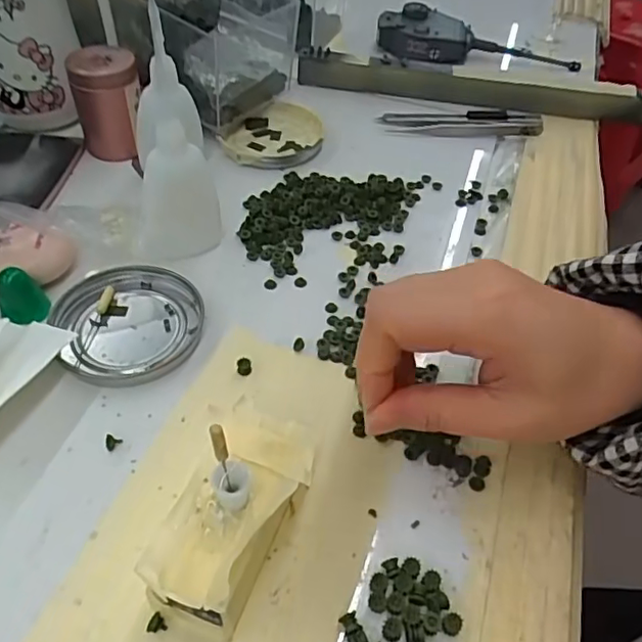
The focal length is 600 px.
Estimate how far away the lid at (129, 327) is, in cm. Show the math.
Edges: (46, 321), (204, 321)
Actual span ≈ 8.5 cm
Span in the image = 204 − 46 = 158 px
Distance = focal length × actual span / span in the image = 600 × 8.5 / 158 = 32.3 cm
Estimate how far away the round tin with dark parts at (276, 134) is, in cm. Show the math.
Edges: (217, 137), (323, 137)
Actual span ≈ 8.0 cm
Span in the image = 323 − 217 = 106 px
Distance = focal length × actual span / span in the image = 600 × 8.0 / 106 = 45.3 cm
